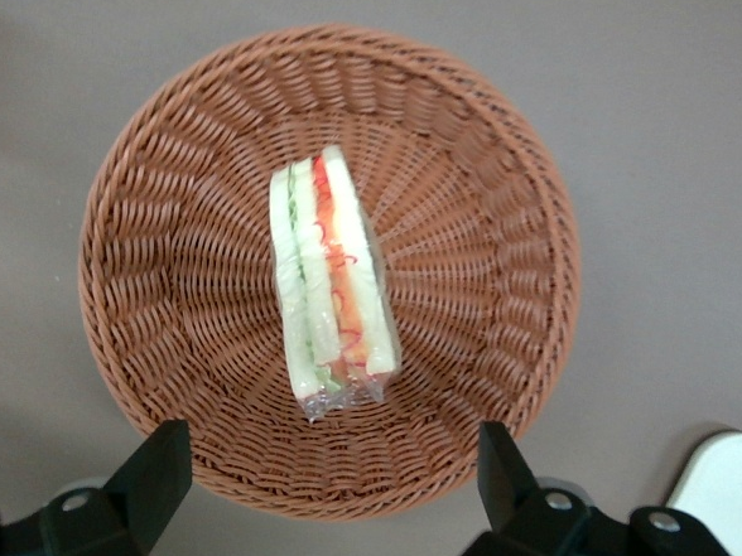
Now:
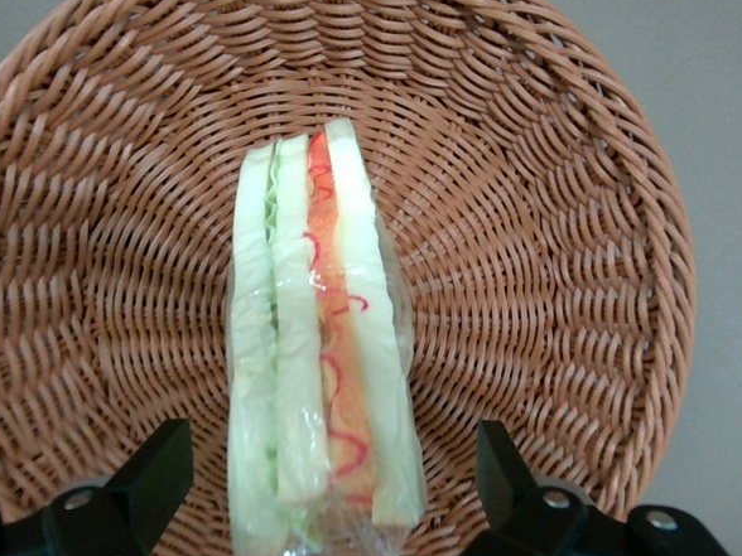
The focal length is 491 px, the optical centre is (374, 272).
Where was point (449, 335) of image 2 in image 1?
[423, 285]
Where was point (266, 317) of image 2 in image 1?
[297, 272]
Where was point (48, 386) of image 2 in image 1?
[156, 345]
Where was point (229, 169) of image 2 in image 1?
[260, 186]
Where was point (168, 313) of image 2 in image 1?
[229, 289]
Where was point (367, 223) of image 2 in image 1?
[354, 212]
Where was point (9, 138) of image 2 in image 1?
[124, 182]
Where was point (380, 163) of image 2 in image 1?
[362, 171]
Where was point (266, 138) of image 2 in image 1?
[284, 162]
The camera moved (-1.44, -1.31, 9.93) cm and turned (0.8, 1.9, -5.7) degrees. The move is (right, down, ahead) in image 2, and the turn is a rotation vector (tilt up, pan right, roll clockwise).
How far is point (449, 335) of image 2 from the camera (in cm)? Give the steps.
In image 1: (423, 285)
Lens distortion: small
Without the rotation = (423, 285) rotated by (-0.8, -1.9, 5.7) degrees = (405, 296)
Shift in x = 405 − 449 = -44 px
Pixels from centre = 405 − 374 = 31 px
Depth = (focal length × move right − pixels from centre × move ahead) / shift = (491 × (-1.44) − 31 × 9.93) / (-44) = (-707.04 − 307.83) / (-44) = -1014.87 / (-44) = 23.1 cm
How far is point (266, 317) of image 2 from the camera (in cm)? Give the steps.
In image 1: (297, 272)
Lens distortion: small
Without the rotation = (297, 272) rotated by (-0.8, -1.9, 5.7) degrees = (280, 270)
Shift in y = 270 − 317 = -47 px
Pixels from centre = 270 − 272 = -2 px
Depth = (focal length × move down − pixels from centre × move ahead) / shift = (491 × (-1.31) − (-2) × 9.93) / (-47) = (-643.21 − (-19.86)) / (-47) = -623.35 / (-47) = 13.3 cm
